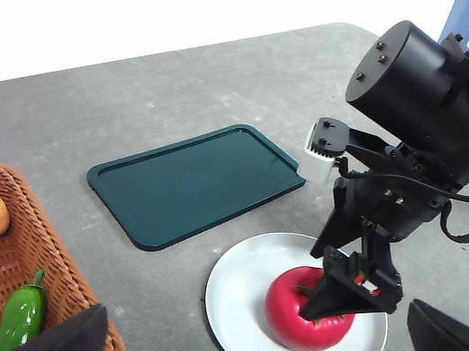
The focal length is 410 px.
(1) For an observer opposite the camera and looking at it, does the tomato at <301, 335> appear to the right of the green pepper at <24, 309>?
Solution: No
(2) If the green pepper at <24, 309> were nudged slightly rightward in the image, would it get farther sideways from the tomato at <301, 335>?
Solution: No
